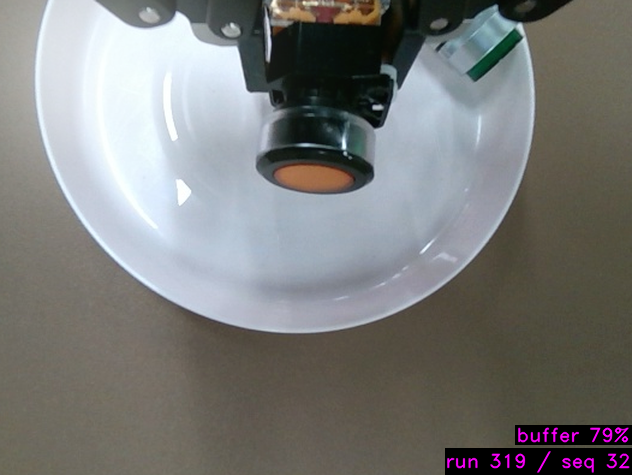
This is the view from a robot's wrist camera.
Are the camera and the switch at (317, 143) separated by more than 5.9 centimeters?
yes
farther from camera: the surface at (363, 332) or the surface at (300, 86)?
the surface at (363, 332)
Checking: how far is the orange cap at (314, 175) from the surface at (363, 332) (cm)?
7.7 centimeters
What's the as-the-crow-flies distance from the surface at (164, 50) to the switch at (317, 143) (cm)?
9.5 centimeters
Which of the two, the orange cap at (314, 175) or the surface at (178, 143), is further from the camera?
the surface at (178, 143)
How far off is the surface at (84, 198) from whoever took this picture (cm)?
15.9 centimeters
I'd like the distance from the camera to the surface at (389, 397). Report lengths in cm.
18.4 centimeters
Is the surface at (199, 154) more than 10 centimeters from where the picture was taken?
yes
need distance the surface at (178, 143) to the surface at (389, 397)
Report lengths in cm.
12.8 centimeters
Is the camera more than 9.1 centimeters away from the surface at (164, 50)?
yes
